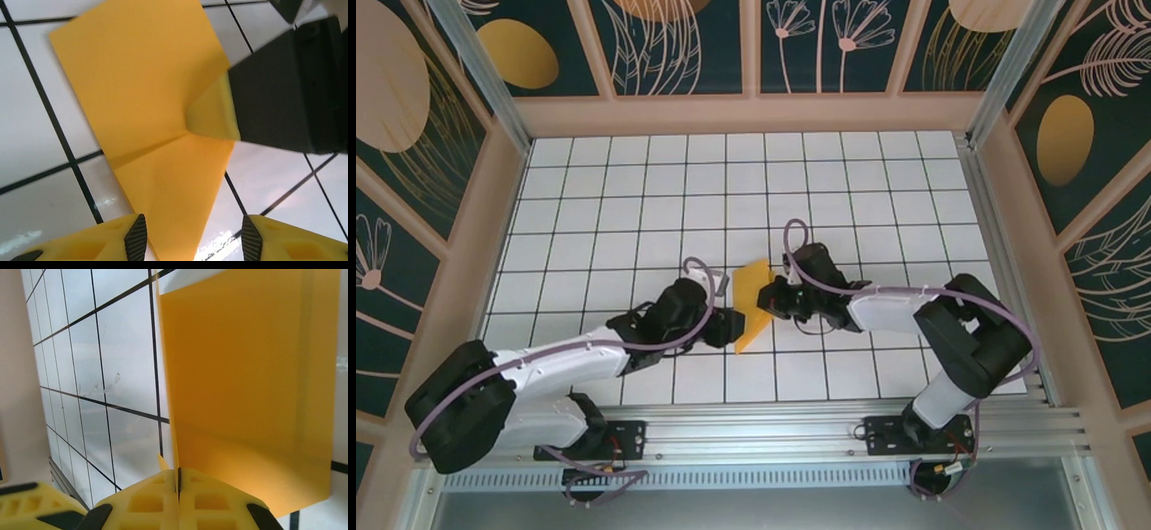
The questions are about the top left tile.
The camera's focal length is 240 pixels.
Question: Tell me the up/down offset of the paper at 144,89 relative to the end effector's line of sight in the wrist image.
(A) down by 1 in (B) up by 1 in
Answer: B

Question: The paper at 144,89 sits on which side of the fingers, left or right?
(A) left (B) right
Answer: A

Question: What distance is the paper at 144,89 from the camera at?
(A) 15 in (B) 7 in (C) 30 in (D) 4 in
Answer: B

